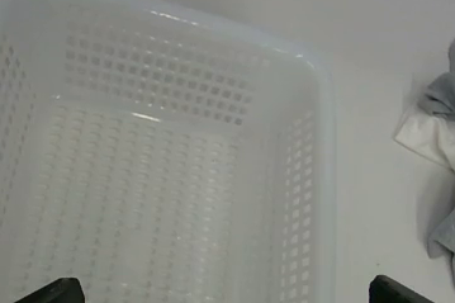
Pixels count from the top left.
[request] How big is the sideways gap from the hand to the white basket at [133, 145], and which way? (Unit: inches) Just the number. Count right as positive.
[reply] -3.1
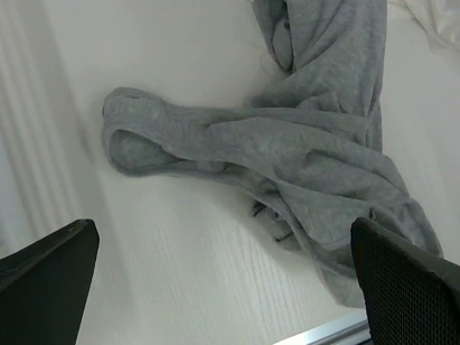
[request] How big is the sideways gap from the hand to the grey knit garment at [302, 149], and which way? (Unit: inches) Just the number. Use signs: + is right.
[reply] 2.6
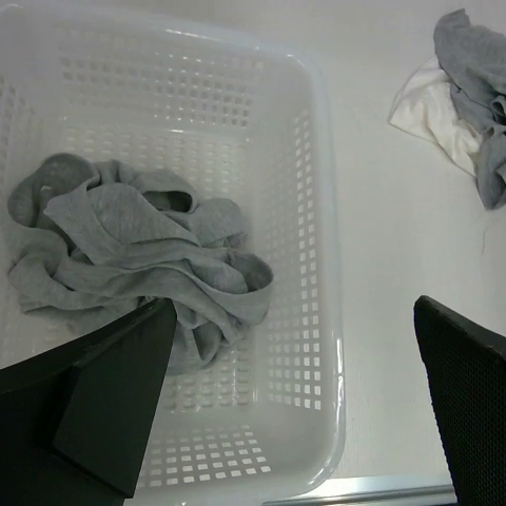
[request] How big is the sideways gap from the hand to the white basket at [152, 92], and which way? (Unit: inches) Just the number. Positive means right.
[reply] -4.9
